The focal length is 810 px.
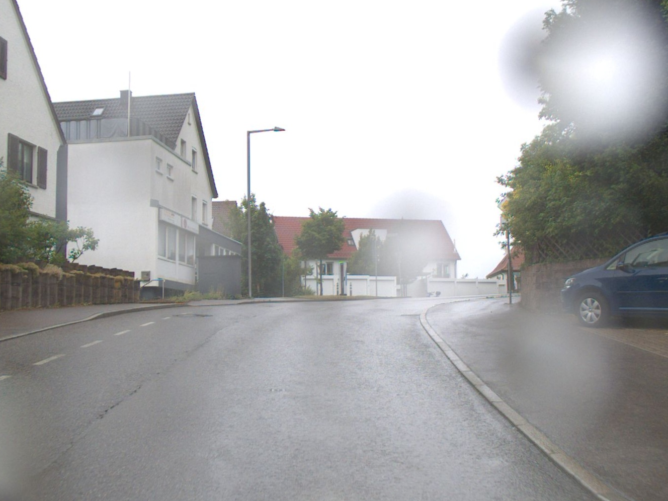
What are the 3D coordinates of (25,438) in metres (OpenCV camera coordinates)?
(-2.46, 1.43, 6.40)

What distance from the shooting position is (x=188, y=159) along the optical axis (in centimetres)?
4561

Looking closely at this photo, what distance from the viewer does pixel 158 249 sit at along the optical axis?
35.5m

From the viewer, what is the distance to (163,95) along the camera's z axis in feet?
152

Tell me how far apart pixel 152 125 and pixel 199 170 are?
14.8 ft

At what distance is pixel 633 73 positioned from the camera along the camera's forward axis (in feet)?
50.8

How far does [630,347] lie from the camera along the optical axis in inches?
452

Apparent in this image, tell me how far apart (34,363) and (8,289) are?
8216 mm

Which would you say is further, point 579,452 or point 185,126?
point 185,126

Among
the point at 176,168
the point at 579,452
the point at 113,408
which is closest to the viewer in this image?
the point at 579,452

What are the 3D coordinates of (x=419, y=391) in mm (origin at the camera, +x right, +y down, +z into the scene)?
(928, 1459, 8884)

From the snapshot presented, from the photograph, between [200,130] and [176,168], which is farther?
[200,130]

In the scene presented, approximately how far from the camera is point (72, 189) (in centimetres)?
3620

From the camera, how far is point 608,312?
1443 cm

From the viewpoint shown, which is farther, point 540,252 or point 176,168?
point 176,168

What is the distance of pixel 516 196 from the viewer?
22.6 m

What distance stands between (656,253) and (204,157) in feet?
118

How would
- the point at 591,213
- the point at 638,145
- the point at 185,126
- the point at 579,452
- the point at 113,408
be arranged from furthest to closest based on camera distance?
1. the point at 185,126
2. the point at 591,213
3. the point at 638,145
4. the point at 113,408
5. the point at 579,452

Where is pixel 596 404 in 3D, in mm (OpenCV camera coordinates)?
(2499, 1397, 7834)

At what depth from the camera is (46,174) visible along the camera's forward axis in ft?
89.3

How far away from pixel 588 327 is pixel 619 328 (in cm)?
52

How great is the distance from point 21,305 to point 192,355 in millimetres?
8522

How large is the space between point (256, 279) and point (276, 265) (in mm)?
2984
